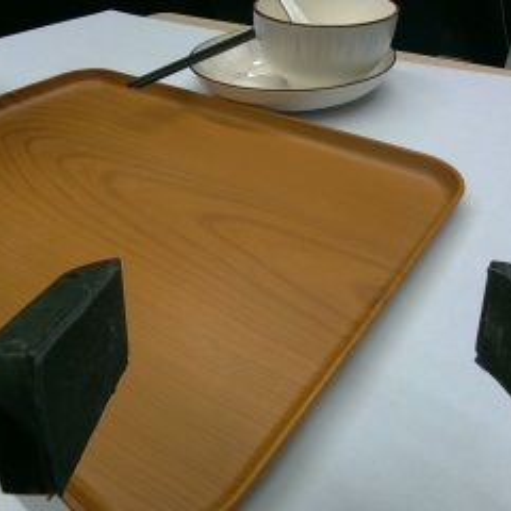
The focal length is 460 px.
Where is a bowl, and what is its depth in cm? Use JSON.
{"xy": [322, 52], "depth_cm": 34.4}
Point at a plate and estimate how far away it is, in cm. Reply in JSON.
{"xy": [254, 88], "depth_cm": 35.4}
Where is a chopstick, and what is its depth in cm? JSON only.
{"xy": [137, 81], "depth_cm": 41.5}
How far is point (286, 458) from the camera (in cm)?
16.3
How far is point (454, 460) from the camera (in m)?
0.16
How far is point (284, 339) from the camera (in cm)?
20.1
